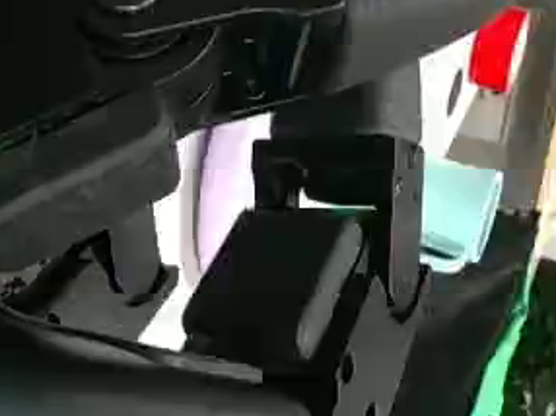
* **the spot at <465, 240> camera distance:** 59.7 cm
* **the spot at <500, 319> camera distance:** 116.5 cm
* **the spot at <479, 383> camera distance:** 108.4 cm
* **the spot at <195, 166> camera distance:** 33.3 cm
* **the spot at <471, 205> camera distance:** 59.4 cm
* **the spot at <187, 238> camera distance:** 34.1 cm
